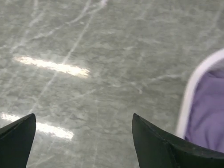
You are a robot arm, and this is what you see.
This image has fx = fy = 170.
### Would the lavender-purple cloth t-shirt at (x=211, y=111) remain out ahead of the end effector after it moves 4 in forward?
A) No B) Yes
A

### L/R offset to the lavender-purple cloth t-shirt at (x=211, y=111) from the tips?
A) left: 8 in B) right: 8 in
B

